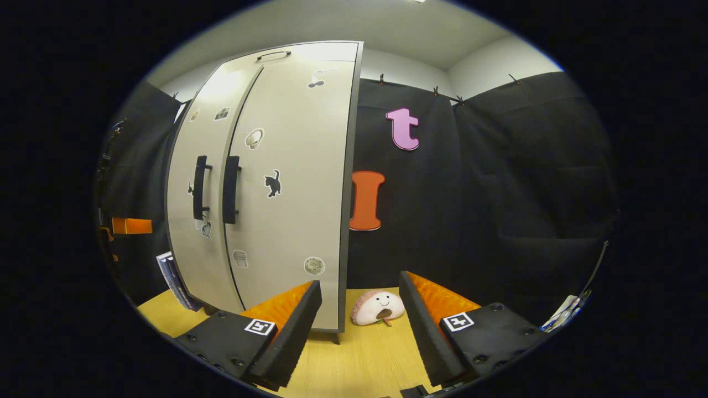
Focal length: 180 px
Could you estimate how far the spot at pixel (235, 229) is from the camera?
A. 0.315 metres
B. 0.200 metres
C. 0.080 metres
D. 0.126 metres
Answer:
A
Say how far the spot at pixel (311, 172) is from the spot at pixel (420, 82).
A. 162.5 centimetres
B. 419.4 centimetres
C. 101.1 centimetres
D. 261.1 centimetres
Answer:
A
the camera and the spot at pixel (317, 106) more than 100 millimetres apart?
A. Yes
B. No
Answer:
A
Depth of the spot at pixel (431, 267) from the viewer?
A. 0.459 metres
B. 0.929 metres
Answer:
B
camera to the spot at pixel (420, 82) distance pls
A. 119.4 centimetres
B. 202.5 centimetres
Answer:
A
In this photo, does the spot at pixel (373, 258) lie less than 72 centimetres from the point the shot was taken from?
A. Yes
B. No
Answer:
B
